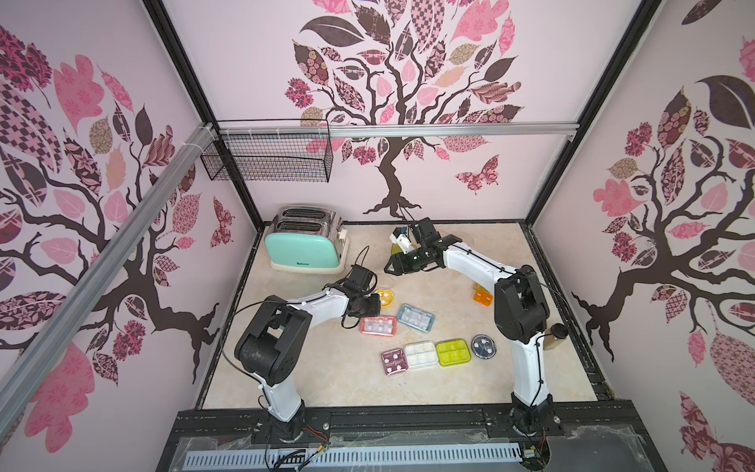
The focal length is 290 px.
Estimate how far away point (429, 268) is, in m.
0.844
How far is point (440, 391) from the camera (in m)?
0.814
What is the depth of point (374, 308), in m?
0.854
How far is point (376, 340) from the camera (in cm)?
90.5
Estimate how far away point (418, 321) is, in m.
0.930
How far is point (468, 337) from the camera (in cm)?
90.8
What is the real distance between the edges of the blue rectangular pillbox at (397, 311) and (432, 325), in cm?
12.3
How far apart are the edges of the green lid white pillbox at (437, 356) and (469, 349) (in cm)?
10.1
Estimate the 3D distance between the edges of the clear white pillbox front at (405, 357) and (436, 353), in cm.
9.6
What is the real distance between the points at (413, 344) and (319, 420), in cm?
33.0
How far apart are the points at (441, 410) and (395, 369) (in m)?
0.163
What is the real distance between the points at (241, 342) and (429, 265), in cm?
74.5
